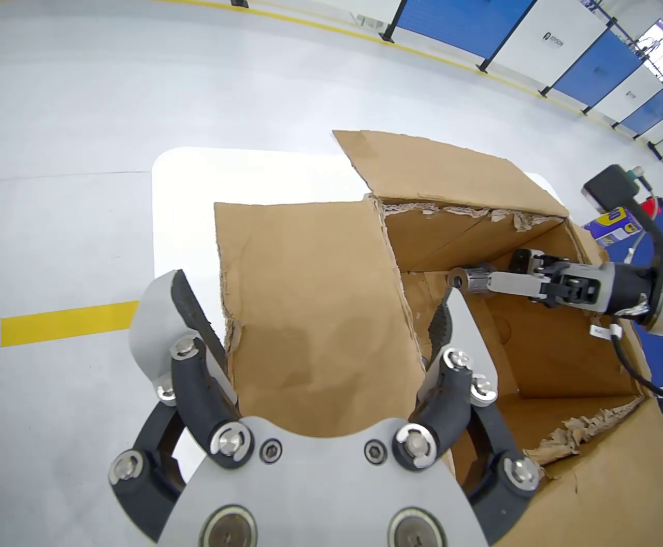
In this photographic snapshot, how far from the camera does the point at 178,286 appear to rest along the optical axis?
101 mm

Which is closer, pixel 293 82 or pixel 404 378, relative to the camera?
pixel 404 378

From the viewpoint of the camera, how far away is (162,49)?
4.583ft

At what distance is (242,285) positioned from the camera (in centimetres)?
14.4

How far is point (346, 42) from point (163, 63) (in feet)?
5.114

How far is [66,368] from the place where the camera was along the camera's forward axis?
713 mm

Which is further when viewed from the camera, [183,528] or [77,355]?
[77,355]

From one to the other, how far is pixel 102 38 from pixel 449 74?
9.566ft

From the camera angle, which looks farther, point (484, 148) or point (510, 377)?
point (484, 148)

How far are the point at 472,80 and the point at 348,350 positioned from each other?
142.00 inches

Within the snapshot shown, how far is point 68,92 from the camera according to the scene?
1099 millimetres

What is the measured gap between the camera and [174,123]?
1212 mm

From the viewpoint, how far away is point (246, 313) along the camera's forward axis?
0.451 feet

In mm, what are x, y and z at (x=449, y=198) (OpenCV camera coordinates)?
(115, -71, 220)

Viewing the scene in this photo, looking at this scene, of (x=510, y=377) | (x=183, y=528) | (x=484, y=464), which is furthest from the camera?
(x=510, y=377)

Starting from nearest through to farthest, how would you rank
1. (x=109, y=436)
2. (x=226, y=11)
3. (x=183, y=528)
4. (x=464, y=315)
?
(x=183, y=528) → (x=464, y=315) → (x=109, y=436) → (x=226, y=11)

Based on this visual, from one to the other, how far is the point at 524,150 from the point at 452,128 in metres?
0.874

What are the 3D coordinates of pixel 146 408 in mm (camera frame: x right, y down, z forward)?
(-540, 405, 738)

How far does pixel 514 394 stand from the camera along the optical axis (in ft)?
1.144

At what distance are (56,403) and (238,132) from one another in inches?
53.74

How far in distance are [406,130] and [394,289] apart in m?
2.028

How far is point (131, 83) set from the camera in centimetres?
123.4

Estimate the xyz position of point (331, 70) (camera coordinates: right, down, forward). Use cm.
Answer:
(7.9, -156.7, 180.7)
